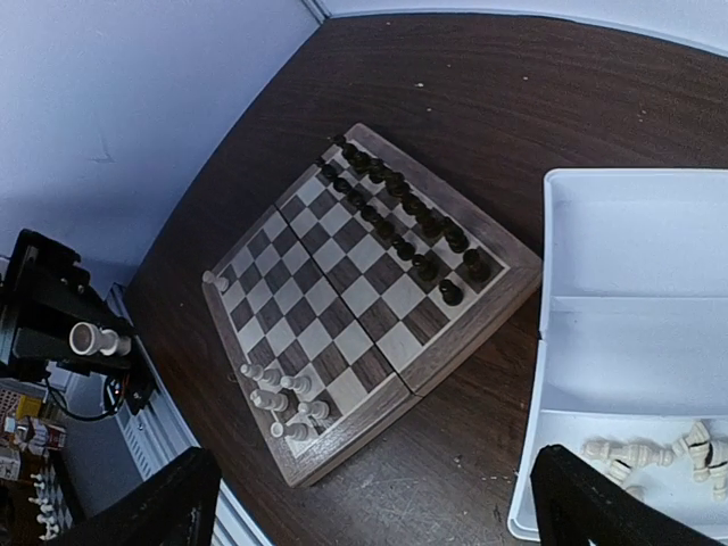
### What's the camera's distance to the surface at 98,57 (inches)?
18.6 in

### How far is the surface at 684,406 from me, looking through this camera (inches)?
7.8 in

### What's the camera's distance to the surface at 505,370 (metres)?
0.282 m

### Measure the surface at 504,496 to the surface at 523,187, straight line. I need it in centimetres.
26.7 cm

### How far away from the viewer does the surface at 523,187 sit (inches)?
13.2 in

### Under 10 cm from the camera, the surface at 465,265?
no

